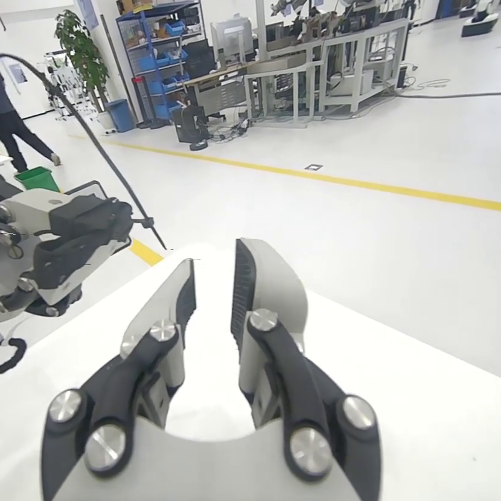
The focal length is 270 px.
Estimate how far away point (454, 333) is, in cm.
100.8
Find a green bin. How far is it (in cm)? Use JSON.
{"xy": [35, 178], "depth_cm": 218.3}
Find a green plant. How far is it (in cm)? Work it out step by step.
Pixel: (73, 34)
Opposite edges: (73, 66), (99, 51)
Apparent size = sqrt((99 - 73)^2 + (66 - 51)^2) = 30 px
Physical size ≈ 50.0 cm
Depth = focal length * physical size / apparent size = 270 * 50.0 / 30 = 450.0 cm
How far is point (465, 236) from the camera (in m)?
1.368
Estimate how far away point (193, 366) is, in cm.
37.0
